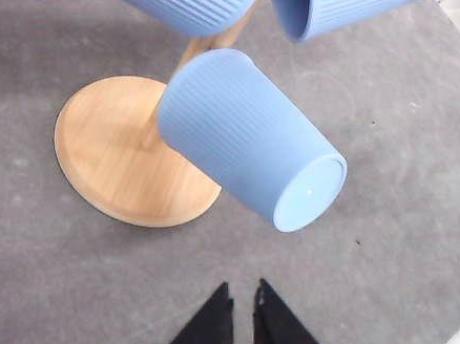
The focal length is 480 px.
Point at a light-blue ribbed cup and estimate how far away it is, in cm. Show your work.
Position in the image: (224, 115)
Endpoints: (179, 71), (320, 213)
Size in the image = √((320 - 179)² + (213 - 71)²) = 200 px
Real size ≈ 12.1 cm
Depth = focal length × real size / size in the image = 480 × 12.1 / 200 = 29.0 cm
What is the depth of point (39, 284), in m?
0.332
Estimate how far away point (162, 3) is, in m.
0.230
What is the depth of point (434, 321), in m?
0.486
